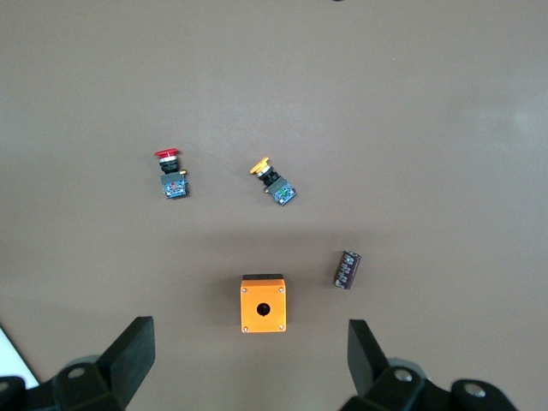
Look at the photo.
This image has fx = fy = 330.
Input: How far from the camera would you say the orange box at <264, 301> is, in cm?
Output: about 53.0 cm
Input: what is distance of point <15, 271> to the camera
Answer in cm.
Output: about 56.6 cm
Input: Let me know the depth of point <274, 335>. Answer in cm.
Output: about 60.1 cm
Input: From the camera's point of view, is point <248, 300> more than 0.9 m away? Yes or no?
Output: no
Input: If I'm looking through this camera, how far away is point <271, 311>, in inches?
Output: about 21.0 in
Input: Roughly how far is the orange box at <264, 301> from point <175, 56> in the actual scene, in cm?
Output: about 42.3 cm
